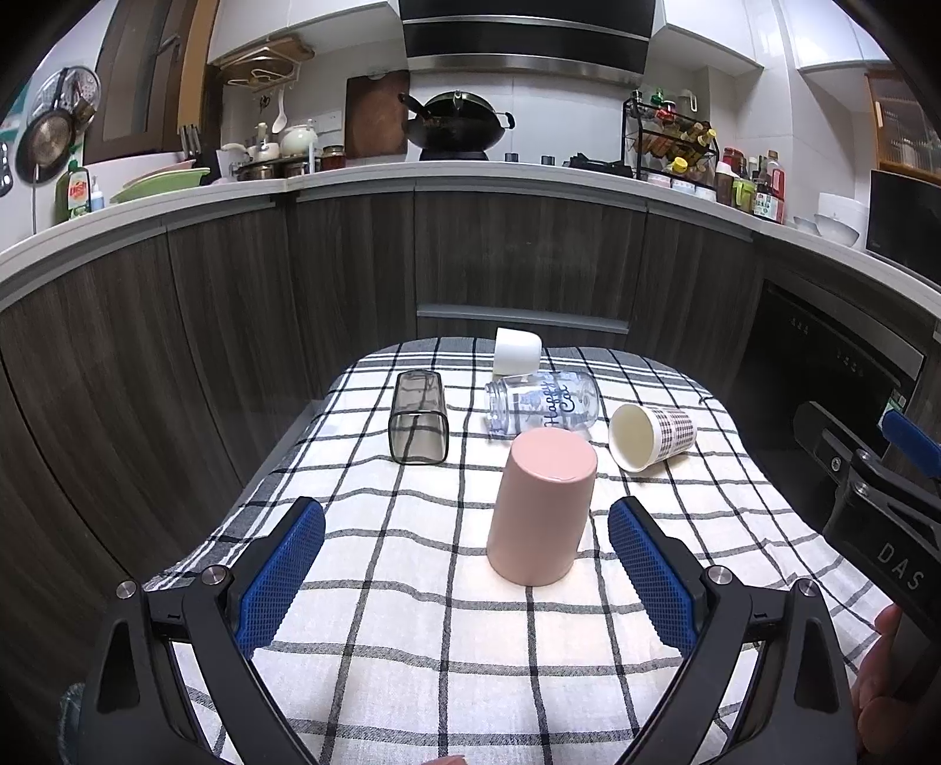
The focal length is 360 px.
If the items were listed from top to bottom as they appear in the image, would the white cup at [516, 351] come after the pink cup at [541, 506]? No
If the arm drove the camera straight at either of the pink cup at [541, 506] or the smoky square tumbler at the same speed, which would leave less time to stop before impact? The pink cup
